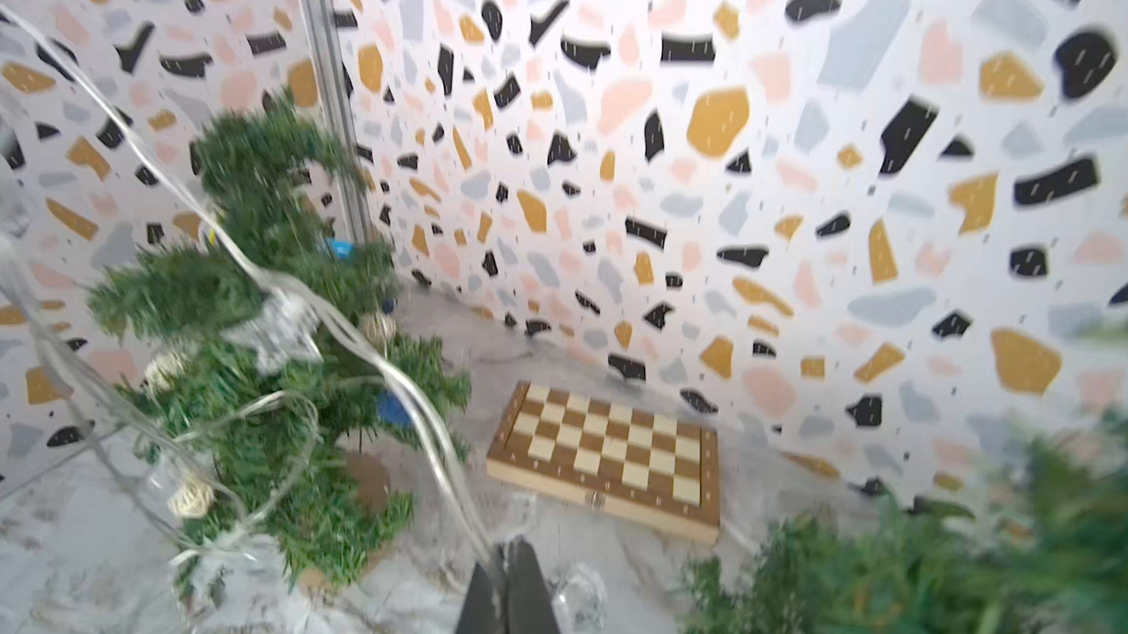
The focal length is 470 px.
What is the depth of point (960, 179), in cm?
38.3
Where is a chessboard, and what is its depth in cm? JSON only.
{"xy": [622, 459], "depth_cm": 51.3}
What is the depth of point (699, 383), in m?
0.612
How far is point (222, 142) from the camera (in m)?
0.276
